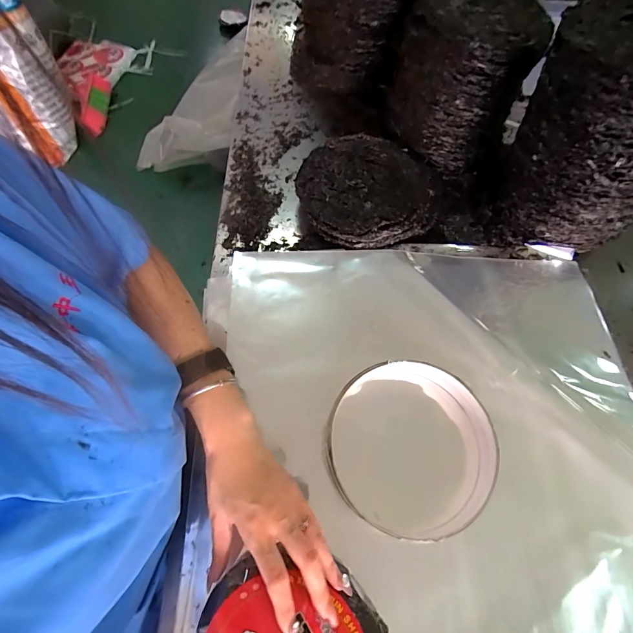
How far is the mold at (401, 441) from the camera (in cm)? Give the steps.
Opposite edges: (412, 360), (412, 541)
Actual size ≈ 20.6 cm
Size in pixels = 541 − 360 = 181 px
Focal length ≈ 360 px
Depth = focal length × actual size / size in pixels = 360 × 20.6 / 181 = 41.0 cm
